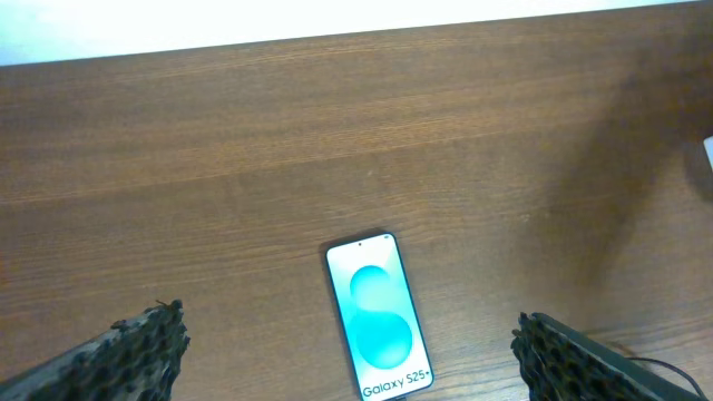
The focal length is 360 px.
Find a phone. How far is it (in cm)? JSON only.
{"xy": [370, 283], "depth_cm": 36.7}
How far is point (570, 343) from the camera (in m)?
0.077
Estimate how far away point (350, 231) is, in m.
0.384
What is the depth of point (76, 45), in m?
0.361
